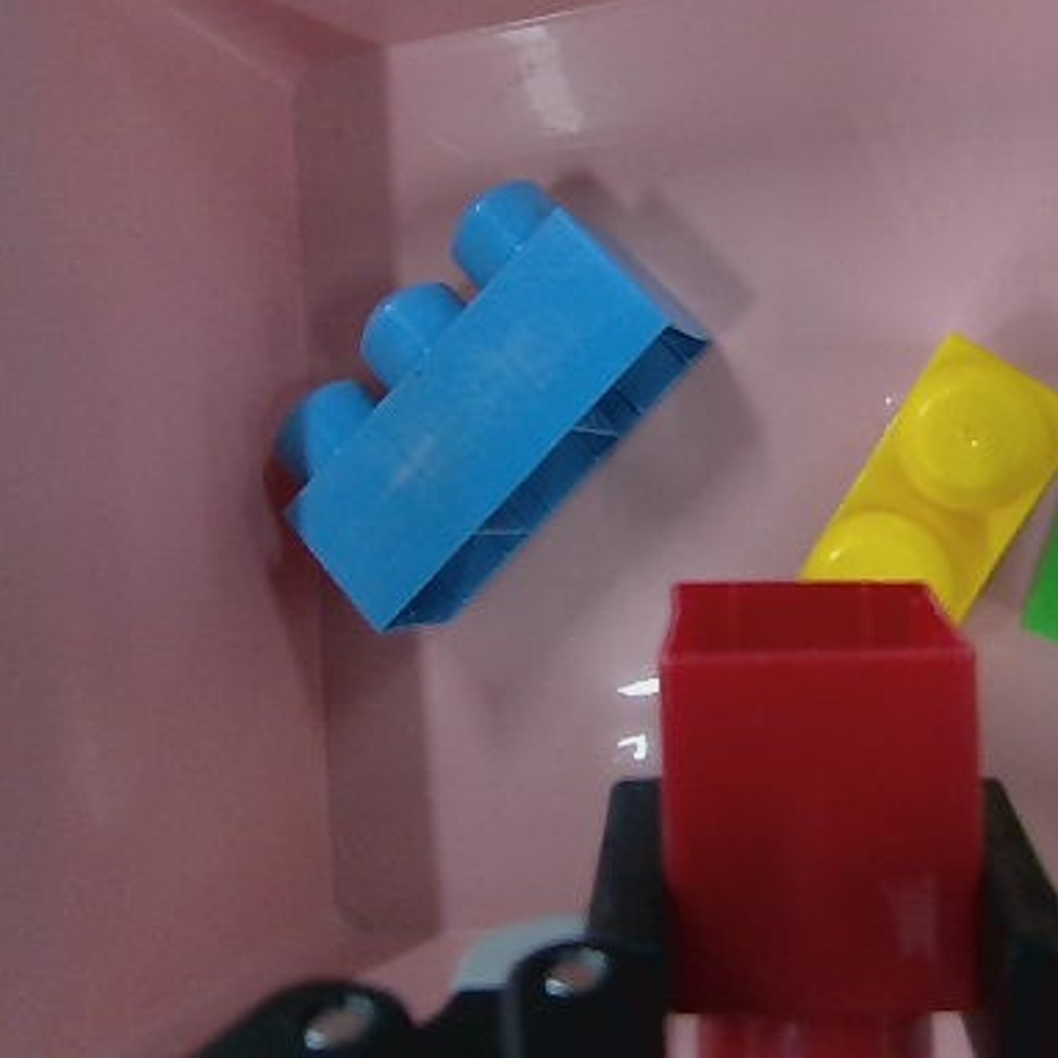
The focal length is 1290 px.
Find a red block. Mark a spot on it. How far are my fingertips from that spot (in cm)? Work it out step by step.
Where the fingertips would meet: at (807, 860), depth ≈ 16.0 cm
Red block: at (821, 699), depth ≈ 13.7 cm
Forward = object depth - fingertip depth = 13.7 - 16.0 = -2.3 cm
Right of the fingertips ≈ 0.0 cm
Down from the fingertips ≈ -2.6 cm
Total distance = √(forward² + right² + down²) = √((-2.3)² + 0.0² + (-2.6)²) = 3.5 cm
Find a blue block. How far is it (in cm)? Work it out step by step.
Pixel: (519, 386)
Edges: (321, 561), (614, 251)
Size in the image = √((614 - 321)² + (561 - 251)²) = 427 px
Real size ≈ 9.4 cm
Depth = focal length · real size / size in the image = 1290 · 9.4 / 427 = 28.4 cm
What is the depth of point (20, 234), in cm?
24.0
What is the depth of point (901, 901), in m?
0.137
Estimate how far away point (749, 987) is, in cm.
13.6
